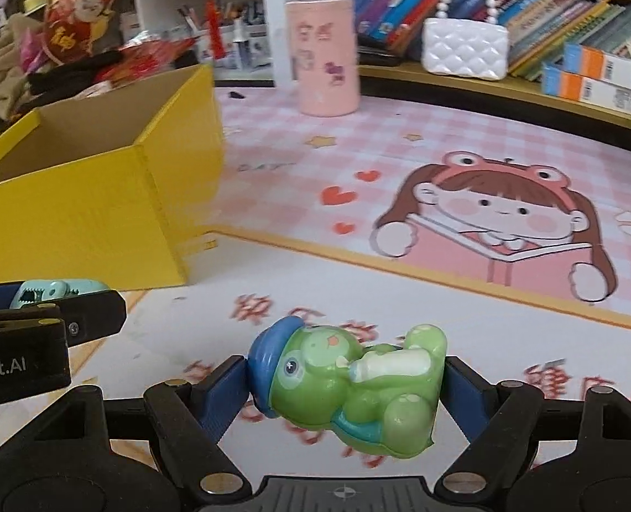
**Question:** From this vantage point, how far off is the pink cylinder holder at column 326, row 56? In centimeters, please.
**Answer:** 47.7

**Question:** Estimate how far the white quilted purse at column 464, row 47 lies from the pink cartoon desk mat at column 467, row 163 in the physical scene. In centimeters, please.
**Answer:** 21.7

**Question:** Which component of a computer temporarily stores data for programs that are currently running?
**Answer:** Random-access memory (RAM)

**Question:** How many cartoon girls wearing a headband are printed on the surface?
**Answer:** There is one cartoon girl wearing a headband.

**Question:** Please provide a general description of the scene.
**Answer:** A black gripper holds a green and blue toy above a decorated desk. A yellow open box stands to the left, and a pink cylindrical container stands towards the back. Behind them, a shelf holds a row of books and a white quilted bag.

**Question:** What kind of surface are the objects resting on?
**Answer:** The objects rest on a desk surface covered with a mat that has a pink checked pattern and cartoon artwork.

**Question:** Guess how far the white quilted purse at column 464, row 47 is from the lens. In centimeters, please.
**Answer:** 49.6

